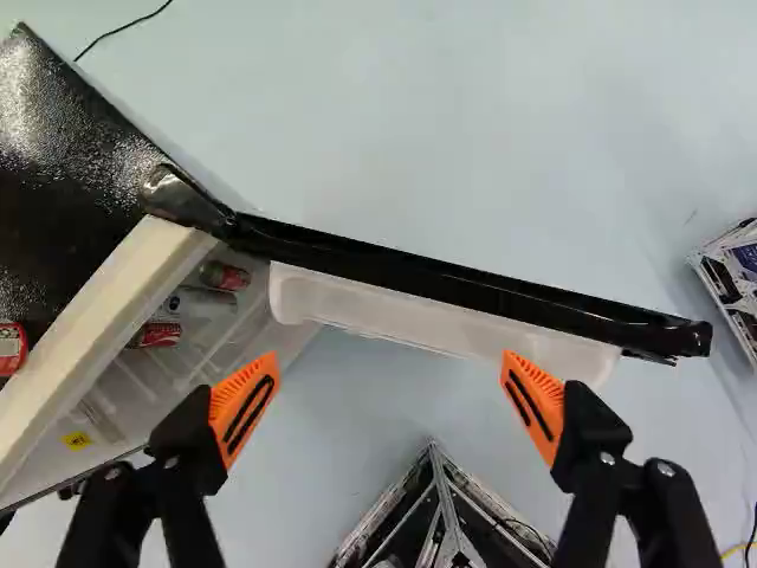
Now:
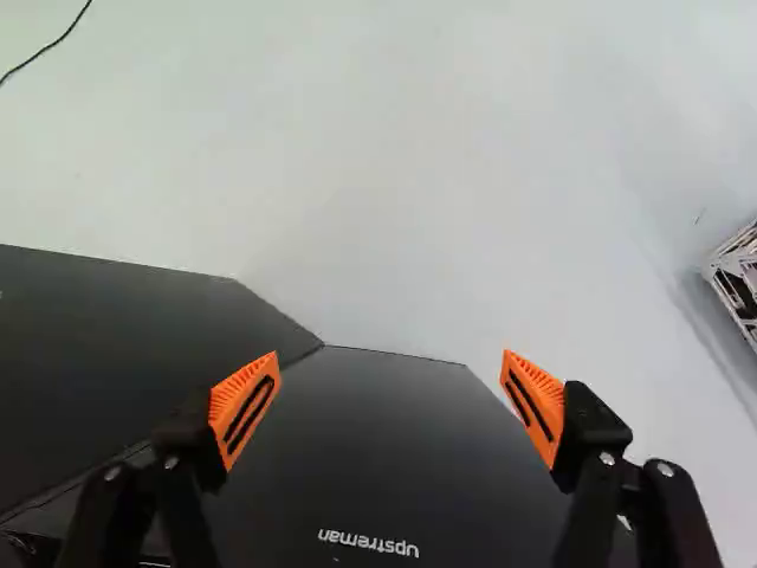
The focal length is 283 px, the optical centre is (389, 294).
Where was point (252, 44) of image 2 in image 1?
[320, 38]
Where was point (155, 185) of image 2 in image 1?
[221, 143]
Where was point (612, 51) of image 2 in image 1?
[622, 74]
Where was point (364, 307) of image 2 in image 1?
hidden
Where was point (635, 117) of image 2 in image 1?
[639, 129]
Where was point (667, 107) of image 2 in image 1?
[667, 123]
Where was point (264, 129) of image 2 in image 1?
[322, 107]
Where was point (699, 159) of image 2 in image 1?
[693, 169]
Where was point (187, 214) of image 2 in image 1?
[246, 170]
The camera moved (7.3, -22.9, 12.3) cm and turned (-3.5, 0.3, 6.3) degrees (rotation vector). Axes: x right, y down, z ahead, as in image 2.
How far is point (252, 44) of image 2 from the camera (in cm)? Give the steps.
In image 1: (320, 38)
Lens distortion: small
With the camera's turn undone = (320, 38) rotated by (3.5, -0.3, -6.3) degrees = (284, 14)
Parallax in x = 284 - 252 = 32 px
Pixels from centre = 284 - 389 = -105 px
Depth = (focal length * move right - pixels from centre * move ahead) / parallax = (283 * 7.3 - (-105) * 12.3) / 32 = (2065.9 - (-1291.5)) / 32 = 3357.4 / 32 = 104.9 cm
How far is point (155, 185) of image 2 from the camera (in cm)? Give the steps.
In image 1: (221, 143)
Lens distortion: small
With the camera's turn undone = (221, 143) rotated by (3.5, -0.3, -6.3) degrees = (196, 140)
Parallax in y = 140 - 185 = -45 px
Pixels from centre = 140 - 294 = -154 px
Depth = (focal length * move down - pixels from centre * move ahead) / parallax = (283 * (-22.9) - (-154) * 12.3) / (-45) = (-6480.7 - (-1894.2)) / (-45) = -4586.5 / (-45) = 101.9 cm
